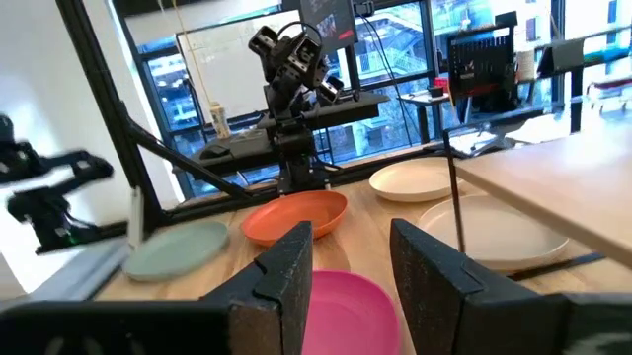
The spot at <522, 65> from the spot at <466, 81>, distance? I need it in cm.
46.8
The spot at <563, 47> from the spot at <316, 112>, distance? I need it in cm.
228.7
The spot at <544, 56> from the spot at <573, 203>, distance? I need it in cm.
277.3
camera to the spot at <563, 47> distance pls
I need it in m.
2.300
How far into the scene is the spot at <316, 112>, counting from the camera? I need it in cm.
106.5
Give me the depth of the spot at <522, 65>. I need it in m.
2.317
